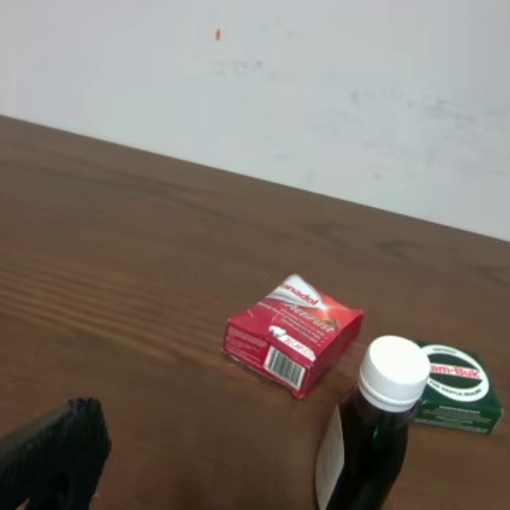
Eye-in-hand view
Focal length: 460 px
farthest of the green packet and the bottle: the green packet
the white cap - width: 28 millimetres
depth of the white cap: 204 millimetres
the red box measured width: 71 millimetres
camera depth of the red box: 318 millimetres
